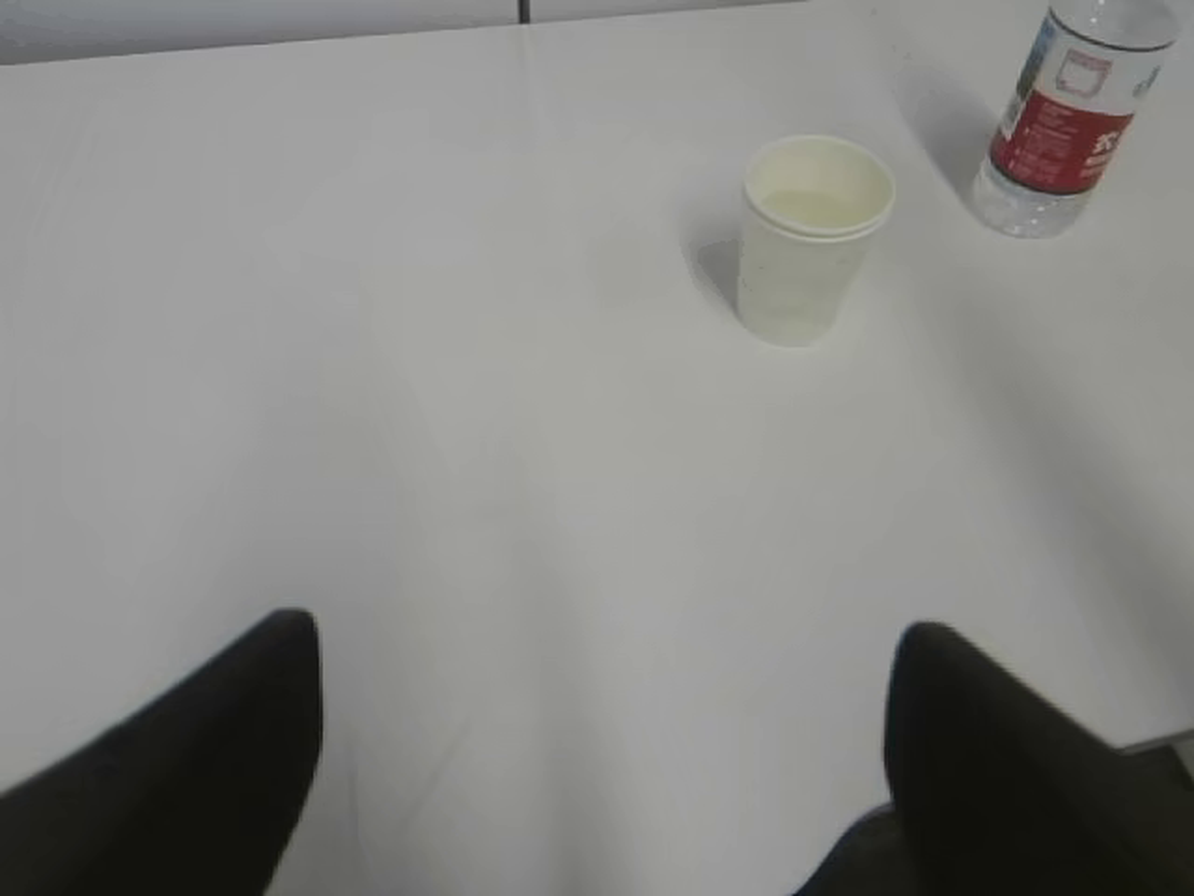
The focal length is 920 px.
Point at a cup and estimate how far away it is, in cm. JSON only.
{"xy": [818, 195], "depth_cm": 45.7}
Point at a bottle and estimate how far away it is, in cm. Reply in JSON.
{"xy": [1096, 56], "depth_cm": 43.8}
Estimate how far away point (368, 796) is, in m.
0.327
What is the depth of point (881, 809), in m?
0.328
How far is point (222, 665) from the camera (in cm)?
10.1
